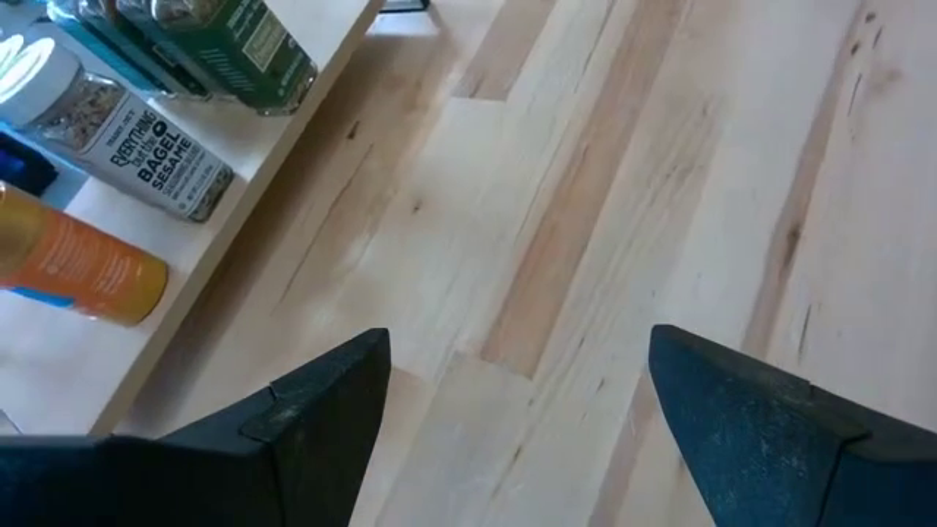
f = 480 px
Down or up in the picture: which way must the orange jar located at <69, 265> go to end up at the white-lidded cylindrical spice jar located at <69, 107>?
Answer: Up
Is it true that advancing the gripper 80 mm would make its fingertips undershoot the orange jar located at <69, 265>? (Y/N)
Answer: Y
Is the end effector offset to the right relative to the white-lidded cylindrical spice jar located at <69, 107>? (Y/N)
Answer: Y
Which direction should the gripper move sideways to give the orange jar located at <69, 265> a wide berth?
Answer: Right
